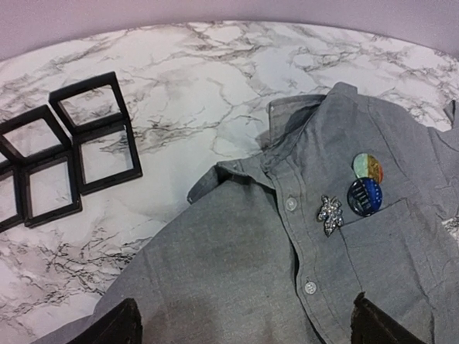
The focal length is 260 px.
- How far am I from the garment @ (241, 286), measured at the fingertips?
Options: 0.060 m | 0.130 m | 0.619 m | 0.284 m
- 0.130 m
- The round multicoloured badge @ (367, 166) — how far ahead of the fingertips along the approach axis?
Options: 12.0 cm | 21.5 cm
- 21.5 cm
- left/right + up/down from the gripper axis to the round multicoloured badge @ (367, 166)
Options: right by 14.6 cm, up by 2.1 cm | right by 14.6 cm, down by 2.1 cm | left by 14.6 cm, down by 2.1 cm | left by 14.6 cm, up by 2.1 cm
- right by 14.6 cm, down by 2.1 cm
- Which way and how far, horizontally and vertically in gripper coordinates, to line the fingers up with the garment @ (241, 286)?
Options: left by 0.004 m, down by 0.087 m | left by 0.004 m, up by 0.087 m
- left by 0.004 m, down by 0.087 m
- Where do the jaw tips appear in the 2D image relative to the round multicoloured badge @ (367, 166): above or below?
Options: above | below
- below
